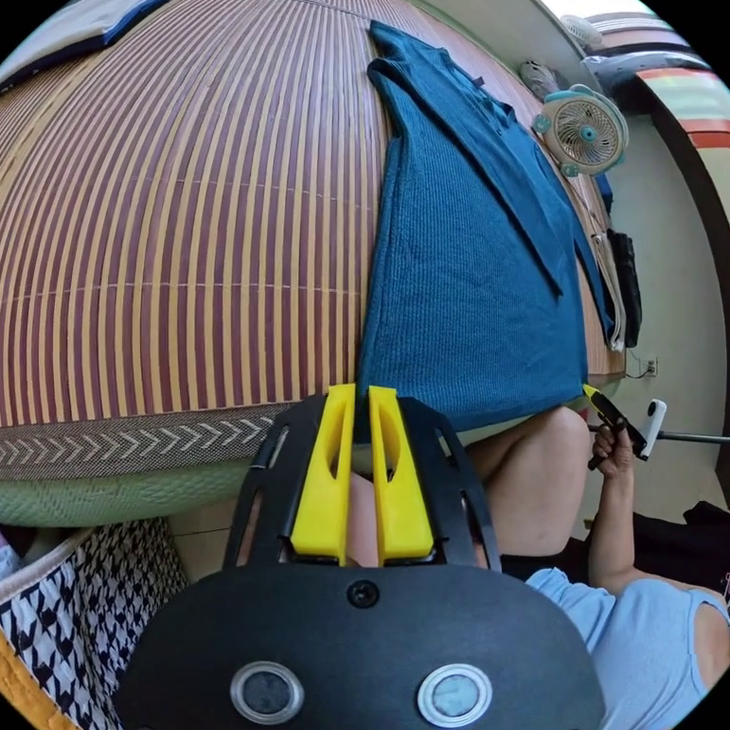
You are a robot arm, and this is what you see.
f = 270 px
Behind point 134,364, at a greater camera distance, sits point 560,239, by 357 mm.
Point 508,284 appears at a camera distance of 347 mm.
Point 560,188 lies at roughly 553 mm from the camera.
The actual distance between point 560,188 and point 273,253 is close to 840 mm.
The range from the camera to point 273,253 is 179 mm.
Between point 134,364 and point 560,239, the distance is 745 mm.
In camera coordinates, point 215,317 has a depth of 159 mm.
